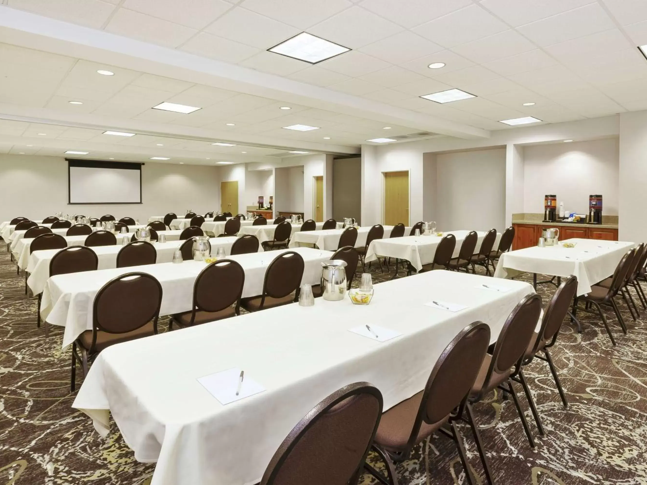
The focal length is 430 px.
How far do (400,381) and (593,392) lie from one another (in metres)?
1.98

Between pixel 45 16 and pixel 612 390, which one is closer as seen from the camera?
pixel 612 390

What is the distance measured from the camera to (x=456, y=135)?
9.17 meters

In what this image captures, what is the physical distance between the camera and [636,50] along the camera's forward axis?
4400 millimetres

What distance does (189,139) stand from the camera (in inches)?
409

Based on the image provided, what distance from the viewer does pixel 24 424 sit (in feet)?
8.80

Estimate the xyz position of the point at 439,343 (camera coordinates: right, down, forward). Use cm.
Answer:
(62, 54, 228)

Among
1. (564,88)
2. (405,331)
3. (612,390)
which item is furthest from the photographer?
(564,88)

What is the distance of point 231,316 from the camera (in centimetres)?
327

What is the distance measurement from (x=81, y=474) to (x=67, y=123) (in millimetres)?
7493

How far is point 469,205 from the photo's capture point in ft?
36.4

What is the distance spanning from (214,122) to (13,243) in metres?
4.27

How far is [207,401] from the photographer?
4.57 ft

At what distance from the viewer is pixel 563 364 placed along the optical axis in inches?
142

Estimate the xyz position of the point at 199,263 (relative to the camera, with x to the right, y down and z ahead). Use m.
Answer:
(-1.22, 0.21, 4.19)

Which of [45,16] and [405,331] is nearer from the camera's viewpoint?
[405,331]

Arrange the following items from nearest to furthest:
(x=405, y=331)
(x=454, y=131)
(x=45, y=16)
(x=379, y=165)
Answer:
(x=405, y=331), (x=45, y=16), (x=454, y=131), (x=379, y=165)

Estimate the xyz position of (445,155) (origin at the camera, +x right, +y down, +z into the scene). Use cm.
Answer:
(332, -238, 1159)

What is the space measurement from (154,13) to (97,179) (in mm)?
14549

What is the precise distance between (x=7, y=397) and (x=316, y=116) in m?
6.51

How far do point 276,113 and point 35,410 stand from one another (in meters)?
6.20

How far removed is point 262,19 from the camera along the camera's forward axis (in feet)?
12.2
